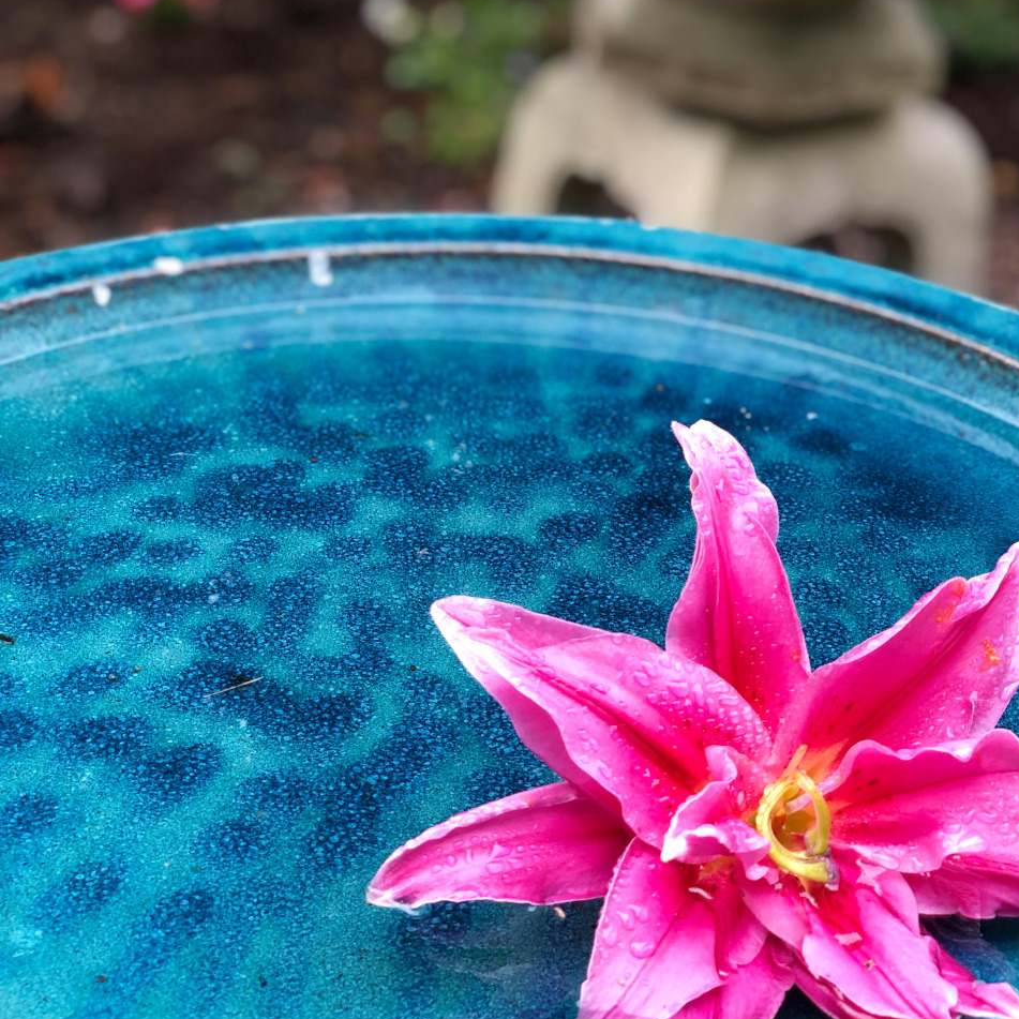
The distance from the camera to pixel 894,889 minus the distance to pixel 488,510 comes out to -3.3 inches.
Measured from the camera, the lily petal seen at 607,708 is 20.3 inches away.
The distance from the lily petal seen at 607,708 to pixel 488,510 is 3.8 inches.
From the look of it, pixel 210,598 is 22.6 inches from the camera.
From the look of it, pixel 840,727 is 20.7 inches from the camera.
